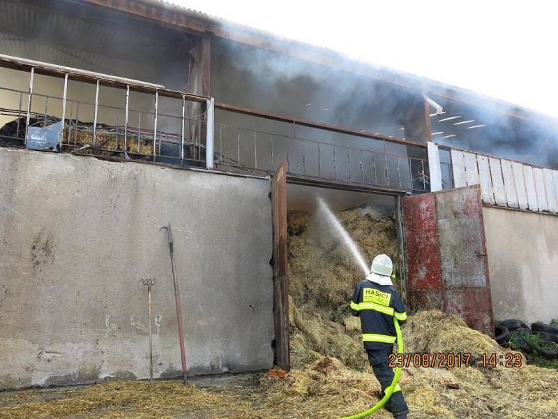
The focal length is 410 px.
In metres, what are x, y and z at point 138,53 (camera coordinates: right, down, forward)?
(-3.21, -3.56, 9.48)

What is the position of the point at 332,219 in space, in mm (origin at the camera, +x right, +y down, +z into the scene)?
(1324, 251, 10281)

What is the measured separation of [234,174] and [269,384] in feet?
10.4

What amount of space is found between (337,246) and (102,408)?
20.5ft

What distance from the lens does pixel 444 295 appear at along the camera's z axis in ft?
26.4

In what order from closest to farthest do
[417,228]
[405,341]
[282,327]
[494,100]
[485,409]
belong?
[485,409]
[282,327]
[405,341]
[417,228]
[494,100]

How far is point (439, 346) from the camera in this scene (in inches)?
268

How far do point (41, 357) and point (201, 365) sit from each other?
1998 mm

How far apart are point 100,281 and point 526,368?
6366 mm

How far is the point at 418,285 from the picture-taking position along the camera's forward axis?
8.52 metres

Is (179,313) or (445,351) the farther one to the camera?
(445,351)

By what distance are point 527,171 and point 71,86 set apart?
1162 centimetres

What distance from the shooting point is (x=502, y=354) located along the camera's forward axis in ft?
21.7

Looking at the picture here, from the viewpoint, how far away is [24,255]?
519 cm

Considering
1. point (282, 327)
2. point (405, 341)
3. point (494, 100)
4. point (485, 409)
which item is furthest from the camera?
point (494, 100)

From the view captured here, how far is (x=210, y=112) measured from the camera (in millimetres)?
7086

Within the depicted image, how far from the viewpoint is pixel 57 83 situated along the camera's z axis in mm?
9414

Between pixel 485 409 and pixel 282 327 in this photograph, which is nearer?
pixel 485 409

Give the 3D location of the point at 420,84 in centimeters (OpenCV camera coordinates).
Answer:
(341, -300, 995)

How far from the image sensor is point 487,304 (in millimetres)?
7328

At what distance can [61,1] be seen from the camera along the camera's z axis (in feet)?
24.7

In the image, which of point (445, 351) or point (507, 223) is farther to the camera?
point (507, 223)

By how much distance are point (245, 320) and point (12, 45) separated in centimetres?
809
